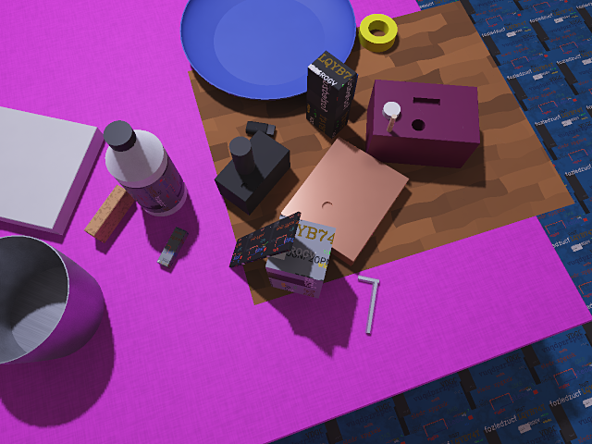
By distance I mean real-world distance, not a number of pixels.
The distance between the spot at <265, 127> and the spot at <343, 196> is 15.7cm.
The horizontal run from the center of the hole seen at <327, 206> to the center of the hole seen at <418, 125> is 15.0cm.
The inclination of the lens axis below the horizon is 71°.
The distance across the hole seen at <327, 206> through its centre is 1.5cm.
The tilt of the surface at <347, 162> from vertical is 90°.
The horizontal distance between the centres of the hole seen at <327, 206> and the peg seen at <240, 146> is 11.7cm.
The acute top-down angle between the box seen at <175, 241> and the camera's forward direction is 24°.
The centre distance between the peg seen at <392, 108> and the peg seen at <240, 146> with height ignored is 20.0cm.
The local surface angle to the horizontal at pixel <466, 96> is 0°.
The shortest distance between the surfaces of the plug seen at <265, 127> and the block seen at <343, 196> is 8.2cm.
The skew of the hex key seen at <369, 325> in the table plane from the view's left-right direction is 78°.
